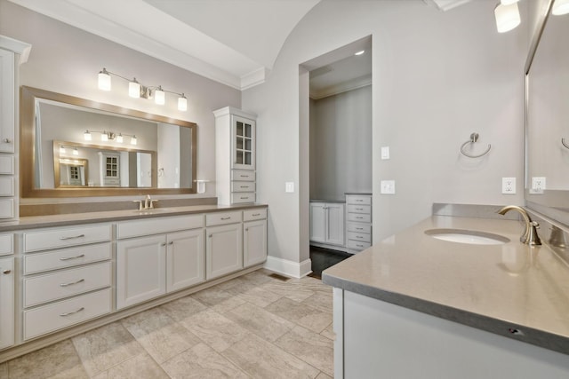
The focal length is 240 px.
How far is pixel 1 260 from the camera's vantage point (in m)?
1.49

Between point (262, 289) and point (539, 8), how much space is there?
2.91 meters

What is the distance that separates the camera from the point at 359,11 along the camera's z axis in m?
2.38

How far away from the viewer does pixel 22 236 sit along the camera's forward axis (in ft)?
5.11

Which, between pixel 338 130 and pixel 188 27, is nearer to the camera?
pixel 188 27

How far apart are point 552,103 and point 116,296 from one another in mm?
2929

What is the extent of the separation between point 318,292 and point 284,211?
1.04m

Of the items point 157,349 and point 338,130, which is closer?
point 157,349

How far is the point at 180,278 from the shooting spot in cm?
234

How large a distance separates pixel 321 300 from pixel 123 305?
1.71 meters

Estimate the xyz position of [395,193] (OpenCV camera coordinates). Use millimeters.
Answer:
(980, 39, 2145)

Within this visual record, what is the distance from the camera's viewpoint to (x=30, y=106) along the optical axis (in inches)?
76.3

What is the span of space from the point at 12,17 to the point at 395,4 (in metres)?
3.11

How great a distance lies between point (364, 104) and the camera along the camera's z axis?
4.30m

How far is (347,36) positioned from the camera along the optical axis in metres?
2.49

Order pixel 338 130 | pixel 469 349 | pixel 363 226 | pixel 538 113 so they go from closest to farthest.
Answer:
pixel 469 349 < pixel 538 113 < pixel 363 226 < pixel 338 130

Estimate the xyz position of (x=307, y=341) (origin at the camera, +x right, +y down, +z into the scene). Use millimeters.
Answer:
(161, 1077, 1715)

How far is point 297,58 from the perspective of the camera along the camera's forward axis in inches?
115

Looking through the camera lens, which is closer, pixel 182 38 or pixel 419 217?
pixel 419 217

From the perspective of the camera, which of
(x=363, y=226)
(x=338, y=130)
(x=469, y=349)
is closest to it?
(x=469, y=349)

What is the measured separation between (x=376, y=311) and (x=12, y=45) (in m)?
2.51

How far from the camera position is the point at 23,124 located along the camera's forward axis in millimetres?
1914

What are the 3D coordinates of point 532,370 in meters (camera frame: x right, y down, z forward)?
(0.43, 0.31, 0.42)
